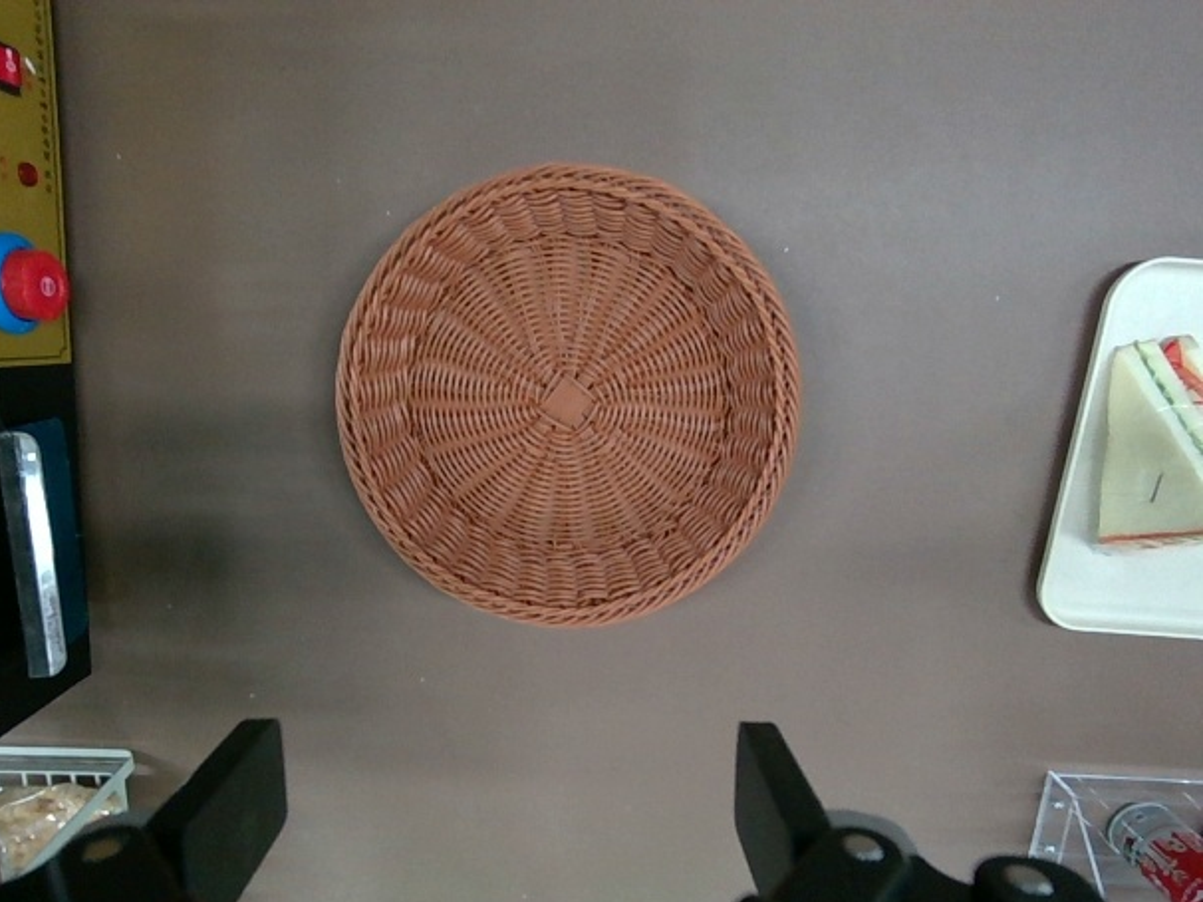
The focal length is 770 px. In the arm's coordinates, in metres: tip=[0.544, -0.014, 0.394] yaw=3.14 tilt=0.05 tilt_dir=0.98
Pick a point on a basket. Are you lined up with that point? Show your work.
Basket: pixel (568, 394)
Spot straight below the gripper: (567, 448)
Error right in the image ≈ 0.001 m
Error up in the image ≈ 0.038 m
Image right, in the arm's axes = (cos(yaw), sin(yaw)) = (cos(3.14), sin(3.14)) = (-1.000, 0.002)
Image up, in the arm's axes = (-sin(yaw), cos(yaw)) = (-0.002, -1.000)
Move = error right × image right + error up × image up = 0.001 × (-1.000, 0.002) + 0.038 × (-0.002, -1.000) = (-0.001, -0.038) m
Goal = tip + move = (0.544, -0.014) + (-0.001, -0.038) = (0.543, -0.052) m
Distance to move = √((-0.001)² + (-0.038)²) = 0.038 m
Lined up (within 0.02 m)? 0.038 ≥ 0.02, so no
